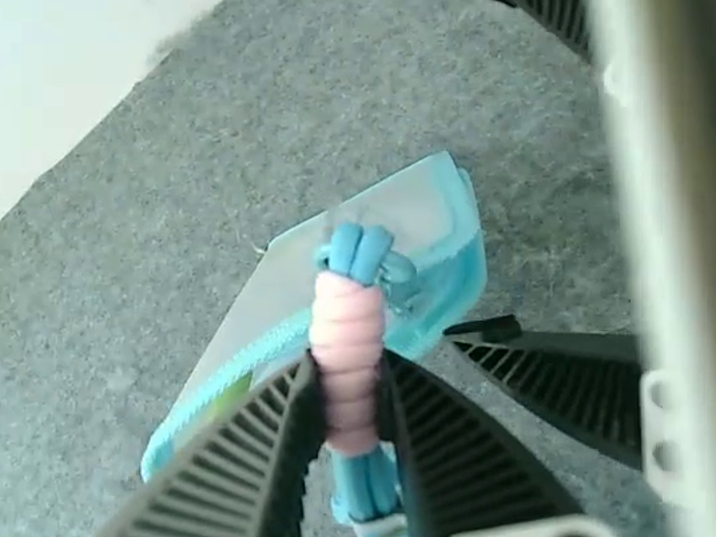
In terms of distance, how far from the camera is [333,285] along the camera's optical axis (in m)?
0.124

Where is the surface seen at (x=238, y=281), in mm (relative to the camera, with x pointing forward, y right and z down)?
(379, -74, 8)

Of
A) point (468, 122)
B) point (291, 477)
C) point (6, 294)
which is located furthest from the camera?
point (6, 294)

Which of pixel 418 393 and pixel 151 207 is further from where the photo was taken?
pixel 151 207

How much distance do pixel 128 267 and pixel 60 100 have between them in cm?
15.7

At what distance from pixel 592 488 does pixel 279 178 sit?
25.2 cm

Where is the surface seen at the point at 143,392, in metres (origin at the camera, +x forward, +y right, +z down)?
(0.382, -0.134, 0.077)

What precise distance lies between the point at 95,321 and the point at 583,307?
1.013 feet

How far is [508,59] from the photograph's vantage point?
0.349 metres

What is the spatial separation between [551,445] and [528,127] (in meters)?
0.170

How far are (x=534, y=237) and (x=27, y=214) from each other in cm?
37.0

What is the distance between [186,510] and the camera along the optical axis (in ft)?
0.279

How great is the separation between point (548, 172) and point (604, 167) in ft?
0.093

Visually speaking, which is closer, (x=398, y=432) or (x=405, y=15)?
(x=398, y=432)

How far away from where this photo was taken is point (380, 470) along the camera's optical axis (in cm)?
12.9

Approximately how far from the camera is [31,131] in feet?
1.563

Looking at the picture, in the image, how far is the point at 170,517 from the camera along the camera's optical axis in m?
0.084

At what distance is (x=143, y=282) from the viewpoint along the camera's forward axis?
1.328ft

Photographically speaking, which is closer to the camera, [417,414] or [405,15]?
[417,414]

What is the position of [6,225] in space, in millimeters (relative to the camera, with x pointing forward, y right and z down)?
(470, -266, -33)

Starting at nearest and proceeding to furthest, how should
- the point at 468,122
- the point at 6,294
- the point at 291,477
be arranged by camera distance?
the point at 291,477 < the point at 468,122 < the point at 6,294

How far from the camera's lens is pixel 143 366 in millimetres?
387

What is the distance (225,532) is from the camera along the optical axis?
8.1cm
